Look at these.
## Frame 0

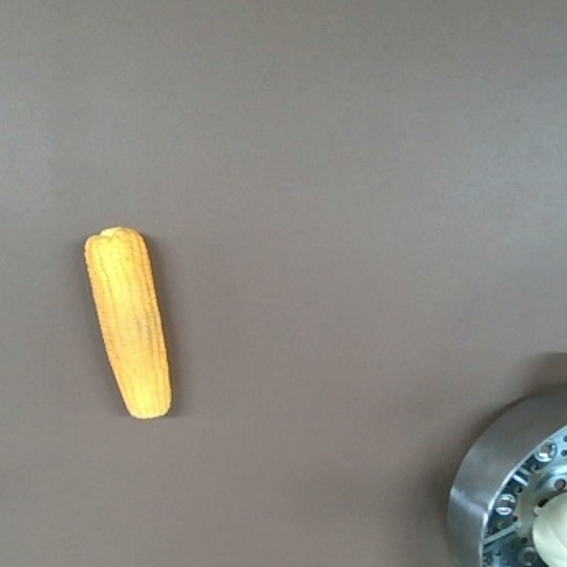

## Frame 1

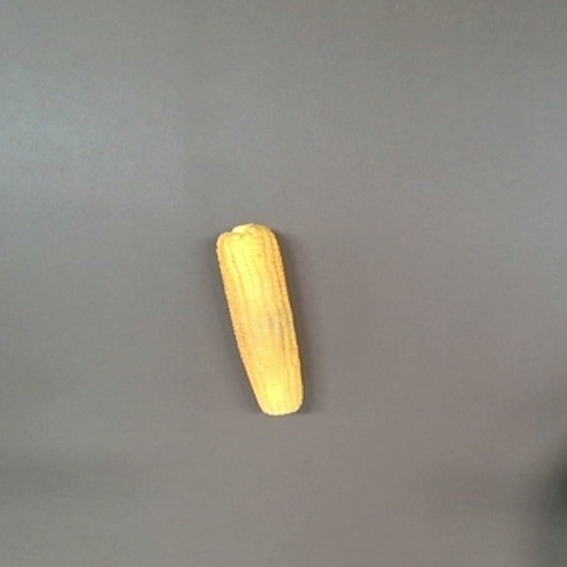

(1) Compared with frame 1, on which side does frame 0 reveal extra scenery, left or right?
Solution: right
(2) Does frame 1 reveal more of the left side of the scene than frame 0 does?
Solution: yes
